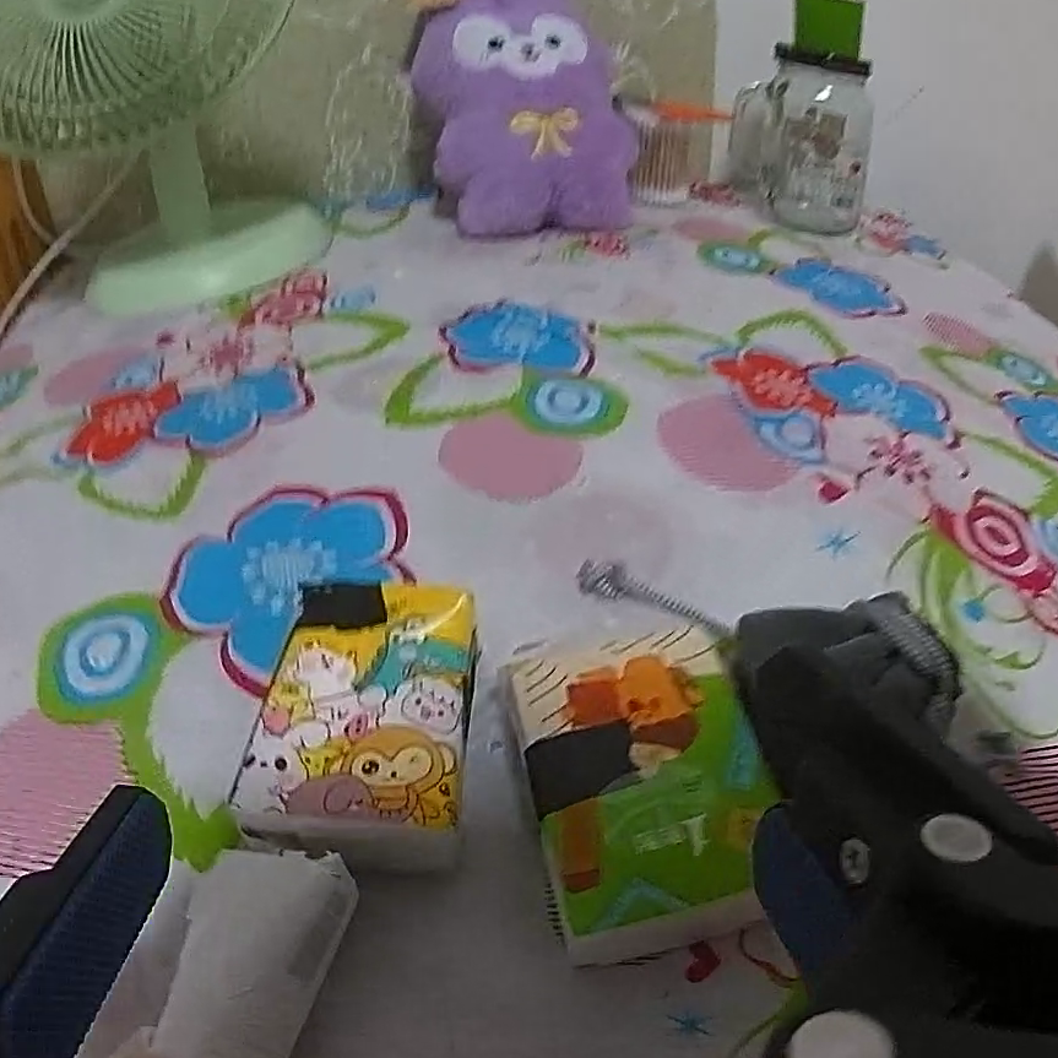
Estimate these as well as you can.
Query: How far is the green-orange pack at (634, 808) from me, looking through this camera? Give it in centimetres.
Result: 15.1
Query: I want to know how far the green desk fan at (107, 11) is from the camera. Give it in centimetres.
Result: 25.3
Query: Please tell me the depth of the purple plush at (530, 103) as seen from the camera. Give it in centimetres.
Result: 41.4
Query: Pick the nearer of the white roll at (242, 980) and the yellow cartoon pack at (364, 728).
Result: white roll
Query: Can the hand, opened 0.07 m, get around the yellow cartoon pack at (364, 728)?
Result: Yes
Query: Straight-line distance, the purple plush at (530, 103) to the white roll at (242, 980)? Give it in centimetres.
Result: 48.8
